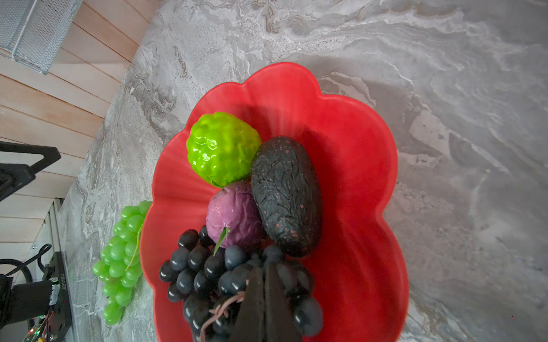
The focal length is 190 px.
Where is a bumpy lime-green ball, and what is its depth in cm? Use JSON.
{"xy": [223, 143], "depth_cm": 16.6}
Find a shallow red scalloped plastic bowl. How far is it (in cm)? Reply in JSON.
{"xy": [356, 265], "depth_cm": 12.1}
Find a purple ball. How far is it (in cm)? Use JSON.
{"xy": [233, 211], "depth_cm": 15.5}
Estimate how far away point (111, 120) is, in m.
0.508
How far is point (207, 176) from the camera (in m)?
0.178
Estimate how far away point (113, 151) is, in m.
0.451
